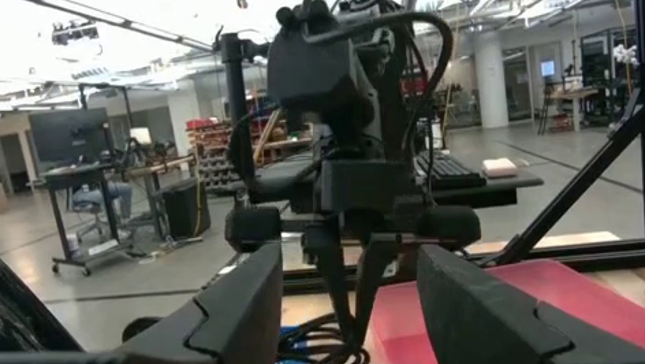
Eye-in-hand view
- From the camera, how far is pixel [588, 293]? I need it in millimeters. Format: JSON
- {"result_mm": 488}
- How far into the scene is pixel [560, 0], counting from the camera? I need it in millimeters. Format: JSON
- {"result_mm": 4586}
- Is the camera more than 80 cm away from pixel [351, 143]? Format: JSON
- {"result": false}
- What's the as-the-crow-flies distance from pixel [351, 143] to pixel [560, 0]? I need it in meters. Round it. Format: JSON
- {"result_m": 5.22}
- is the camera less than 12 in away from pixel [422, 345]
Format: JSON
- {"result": false}
